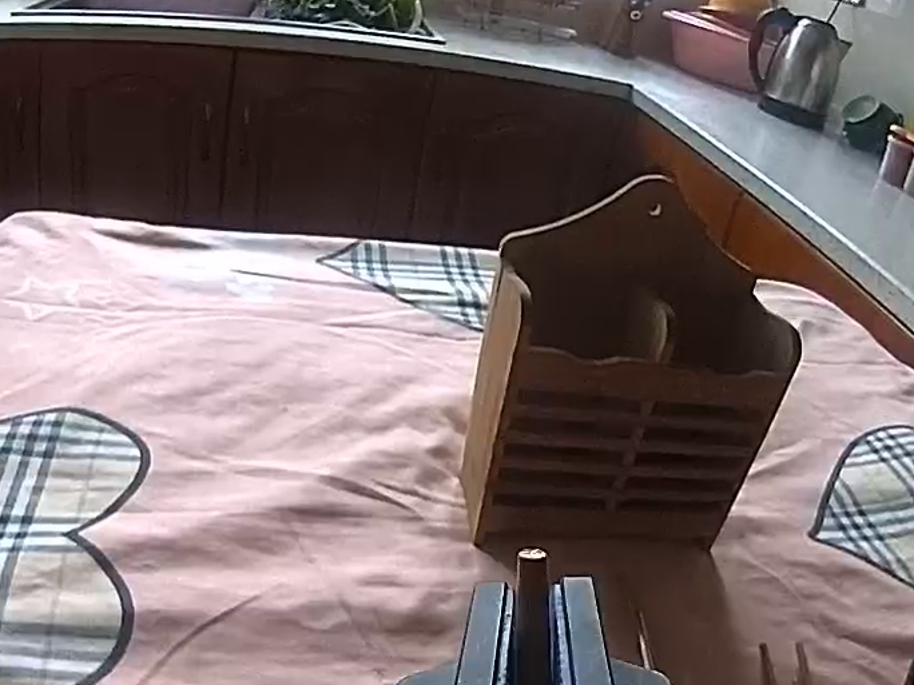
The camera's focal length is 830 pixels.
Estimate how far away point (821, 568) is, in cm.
46.2
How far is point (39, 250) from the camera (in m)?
0.562
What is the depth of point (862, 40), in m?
1.601
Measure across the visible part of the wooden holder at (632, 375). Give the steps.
True size ≈ 19.0 cm
Edges: (608, 537), (670, 180)
Size in the image = √((670 − 608)² + (537 − 180)²) = 362 px
